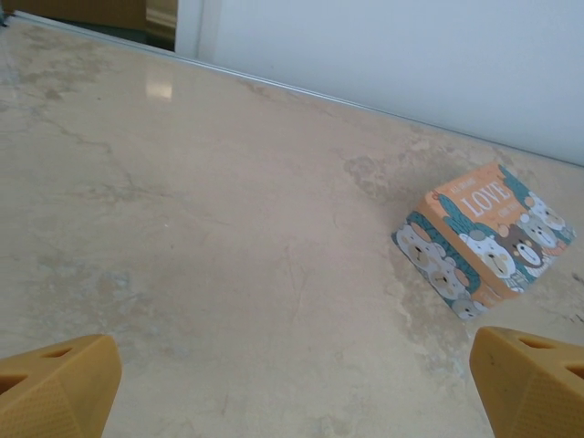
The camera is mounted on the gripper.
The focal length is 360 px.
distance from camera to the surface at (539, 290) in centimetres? 44.3 cm
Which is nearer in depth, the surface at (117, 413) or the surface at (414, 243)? The surface at (117, 413)
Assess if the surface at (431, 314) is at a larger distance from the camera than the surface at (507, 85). No
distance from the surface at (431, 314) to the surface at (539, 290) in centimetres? 18.3 cm
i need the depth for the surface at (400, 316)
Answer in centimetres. 35.8 cm
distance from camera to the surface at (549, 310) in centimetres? 42.6 cm
